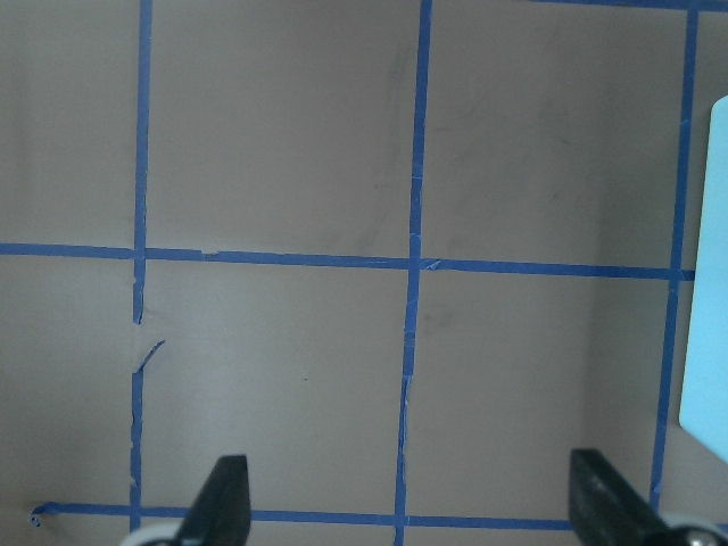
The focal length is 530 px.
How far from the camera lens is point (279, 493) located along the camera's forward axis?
0.490 metres

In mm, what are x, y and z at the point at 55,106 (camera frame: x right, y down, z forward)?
(-278, -144, 461)

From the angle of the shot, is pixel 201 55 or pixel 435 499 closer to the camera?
pixel 201 55

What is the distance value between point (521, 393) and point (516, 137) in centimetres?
23.3

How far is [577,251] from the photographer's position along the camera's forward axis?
1.565 ft

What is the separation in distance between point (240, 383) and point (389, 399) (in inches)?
5.41

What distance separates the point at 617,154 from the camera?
0.471m

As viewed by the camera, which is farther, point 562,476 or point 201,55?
point 562,476

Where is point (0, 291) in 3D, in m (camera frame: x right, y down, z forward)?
(-0.334, 0.020, 0.472)

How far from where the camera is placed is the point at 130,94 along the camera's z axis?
1.513 ft

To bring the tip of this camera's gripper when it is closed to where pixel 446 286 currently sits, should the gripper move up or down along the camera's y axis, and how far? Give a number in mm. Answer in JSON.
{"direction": "up", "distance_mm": 45}

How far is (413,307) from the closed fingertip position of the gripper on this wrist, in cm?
32.2

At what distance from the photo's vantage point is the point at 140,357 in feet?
1.571

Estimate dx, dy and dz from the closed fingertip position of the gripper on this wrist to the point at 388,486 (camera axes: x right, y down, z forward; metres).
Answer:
(0.006, 0.142, 0.331)

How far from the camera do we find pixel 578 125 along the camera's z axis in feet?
1.536

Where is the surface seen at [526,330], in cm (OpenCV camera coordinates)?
(14.2, 5.6, 48.2)

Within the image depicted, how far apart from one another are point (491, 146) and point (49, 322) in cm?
42.9

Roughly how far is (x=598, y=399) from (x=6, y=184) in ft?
1.874

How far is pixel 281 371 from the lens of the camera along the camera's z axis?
482 millimetres

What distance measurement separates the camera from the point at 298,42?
46.0cm

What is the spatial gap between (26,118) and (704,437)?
2.134ft

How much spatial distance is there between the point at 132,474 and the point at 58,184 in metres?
0.273

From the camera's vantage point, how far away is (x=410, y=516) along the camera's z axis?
0.493m

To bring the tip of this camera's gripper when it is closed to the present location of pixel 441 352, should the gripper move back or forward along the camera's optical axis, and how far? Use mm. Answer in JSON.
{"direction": "forward", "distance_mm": 323}
